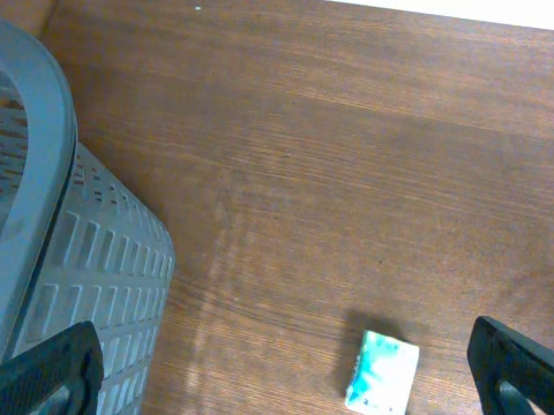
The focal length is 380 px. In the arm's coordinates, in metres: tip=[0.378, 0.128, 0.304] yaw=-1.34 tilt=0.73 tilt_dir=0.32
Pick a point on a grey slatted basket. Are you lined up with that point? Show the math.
Grey slatted basket: pixel (46, 248)
Spot straight below the gripper: (311, 320)
Gap right in the picture ~ -0.103 m
Gap up in the picture ~ 0.031 m
Picture right, in the arm's axes = (cos(yaw), sin(yaw)) = (cos(-1.34), sin(-1.34)) = (0.229, -0.973)
Picture up, in the arm's axes = (-sin(yaw), cos(yaw)) = (0.973, 0.229)
Move = gap right * picture right + gap up * picture up = -0.103 * (0.229, -0.973) + 0.031 * (0.973, 0.229) = (0.007, 0.107) m
New position = tip + move = (0.378, 0.128) + (0.007, 0.107) = (0.385, 0.235) m
Distance to move = sqrt(0.007**2 + 0.107**2) = 0.107 m
Lined up (within 0.02 m)? 0.107 >= 0.02, so no
